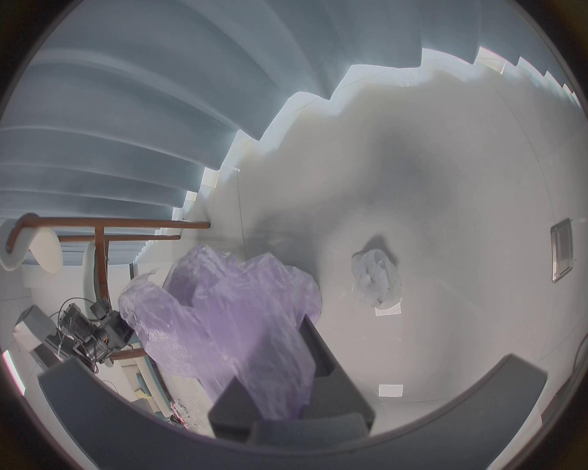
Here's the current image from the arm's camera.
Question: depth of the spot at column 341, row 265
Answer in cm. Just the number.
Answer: 30.6

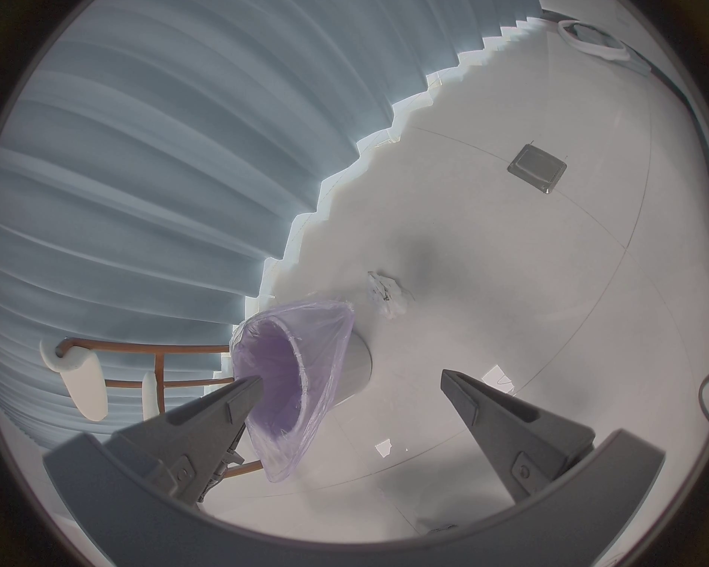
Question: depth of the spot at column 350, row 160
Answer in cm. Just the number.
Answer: 57.3

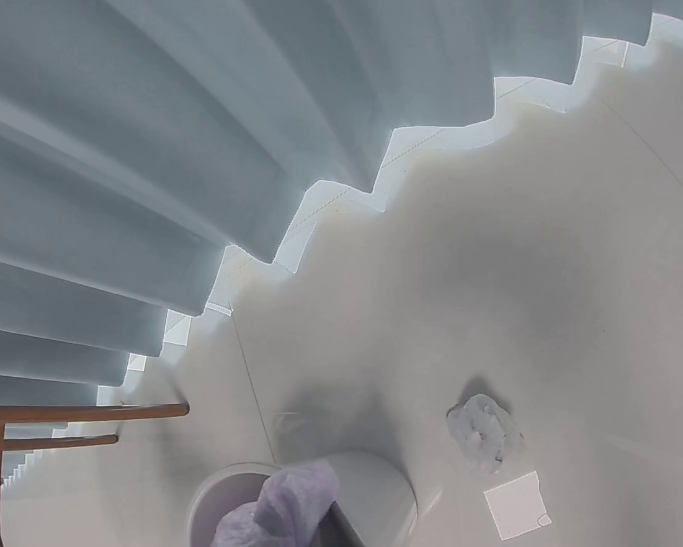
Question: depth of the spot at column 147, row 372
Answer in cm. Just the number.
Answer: 68.7

